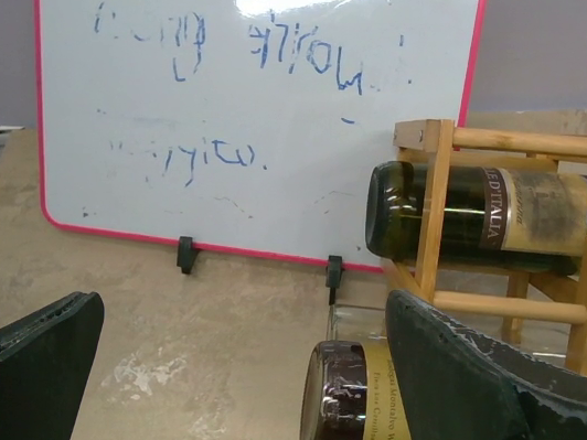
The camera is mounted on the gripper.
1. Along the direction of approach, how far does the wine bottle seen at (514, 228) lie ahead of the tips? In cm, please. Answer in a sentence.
The remaining forward travel before the fingers are even with the wine bottle seen at (514, 228) is 12.7 cm.
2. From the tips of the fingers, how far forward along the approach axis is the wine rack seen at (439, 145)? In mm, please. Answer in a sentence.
The remaining forward travel before the fingers are even with the wine rack seen at (439, 145) is 145 mm.
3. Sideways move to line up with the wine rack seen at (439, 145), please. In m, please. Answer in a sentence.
Relative to the jaws, the side-to-side position of the wine rack seen at (439, 145) is 0.113 m to the right.
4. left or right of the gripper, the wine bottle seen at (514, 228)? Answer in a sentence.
The side of the gripper that the wine bottle seen at (514, 228) is on is the right.
